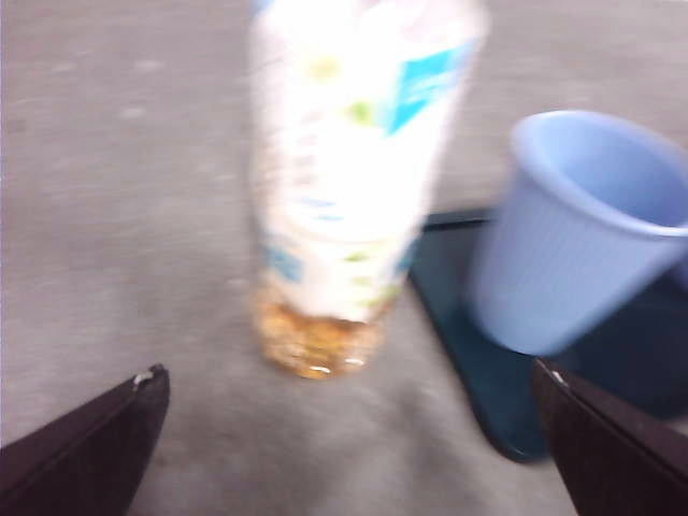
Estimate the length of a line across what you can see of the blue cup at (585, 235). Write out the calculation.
True span ≈ 12.8 cm
Edges: (550, 354), (621, 120)
Apparent span = √((621 − 550)² + (354 − 120)²) = 245 px
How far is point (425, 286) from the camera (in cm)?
29.3
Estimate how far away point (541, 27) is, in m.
0.631
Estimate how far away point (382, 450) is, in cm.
22.7
